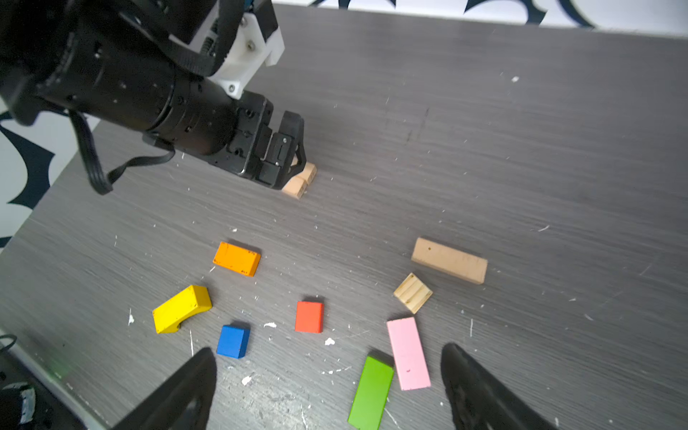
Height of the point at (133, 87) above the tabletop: 8.7 in
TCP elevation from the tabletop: 7.7 in
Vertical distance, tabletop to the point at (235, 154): 5.6 in
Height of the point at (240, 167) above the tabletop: 5.6 in
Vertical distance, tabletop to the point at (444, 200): 0.0 in
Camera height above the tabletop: 11.8 in
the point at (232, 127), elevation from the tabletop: 6.0 in
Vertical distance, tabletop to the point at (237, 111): 6.1 in
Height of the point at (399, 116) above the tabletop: 0.0 in
